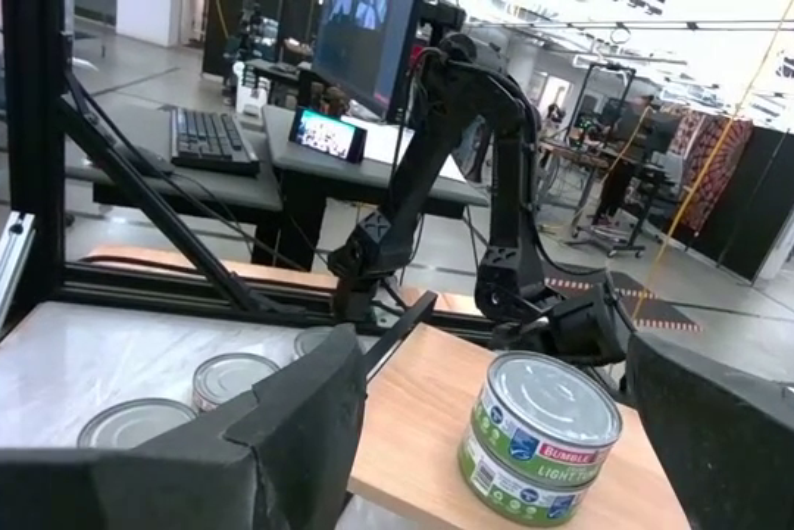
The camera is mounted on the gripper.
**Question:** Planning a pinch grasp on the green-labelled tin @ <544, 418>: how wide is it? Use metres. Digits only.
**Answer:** 0.070

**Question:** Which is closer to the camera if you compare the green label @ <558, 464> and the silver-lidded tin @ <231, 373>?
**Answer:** green label

